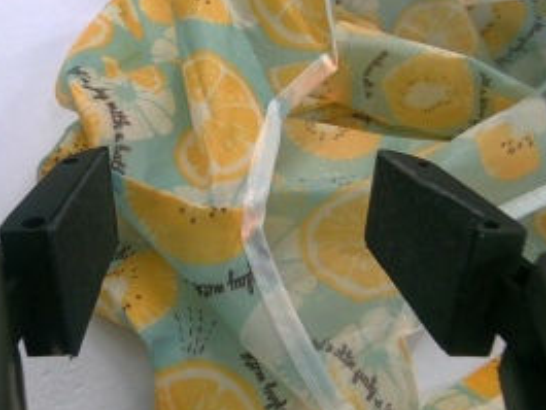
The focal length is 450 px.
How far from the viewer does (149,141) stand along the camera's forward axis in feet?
0.473

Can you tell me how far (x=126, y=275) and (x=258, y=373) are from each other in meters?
0.056

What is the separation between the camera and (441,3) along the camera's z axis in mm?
266

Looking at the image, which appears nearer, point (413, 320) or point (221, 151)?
point (221, 151)

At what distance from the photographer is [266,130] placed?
0.498ft

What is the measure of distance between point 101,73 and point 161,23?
0.061 metres

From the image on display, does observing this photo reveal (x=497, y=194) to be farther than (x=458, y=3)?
No

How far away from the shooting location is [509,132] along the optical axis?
0.152 m

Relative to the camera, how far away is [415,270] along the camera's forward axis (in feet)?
0.323

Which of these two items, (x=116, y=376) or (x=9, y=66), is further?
(x=9, y=66)

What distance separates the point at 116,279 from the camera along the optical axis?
6.00 inches

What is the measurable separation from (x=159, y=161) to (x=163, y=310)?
0.049 meters

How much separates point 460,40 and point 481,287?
0.737 feet

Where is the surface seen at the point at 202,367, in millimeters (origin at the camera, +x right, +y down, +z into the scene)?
(-23, 52, 142)

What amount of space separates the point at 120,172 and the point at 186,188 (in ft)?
0.070

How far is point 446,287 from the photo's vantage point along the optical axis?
0.289ft

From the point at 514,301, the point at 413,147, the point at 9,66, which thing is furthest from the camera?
the point at 9,66

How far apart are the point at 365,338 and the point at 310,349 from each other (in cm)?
3.3

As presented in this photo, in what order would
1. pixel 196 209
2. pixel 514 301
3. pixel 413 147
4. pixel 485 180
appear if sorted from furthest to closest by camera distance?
pixel 413 147
pixel 485 180
pixel 196 209
pixel 514 301

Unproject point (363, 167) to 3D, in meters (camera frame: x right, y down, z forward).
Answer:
(0.035, -0.015, 0.182)

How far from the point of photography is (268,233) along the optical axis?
155 mm

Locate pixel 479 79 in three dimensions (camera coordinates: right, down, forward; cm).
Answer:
(9.8, -6.1, 22.9)

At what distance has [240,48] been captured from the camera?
16.2cm
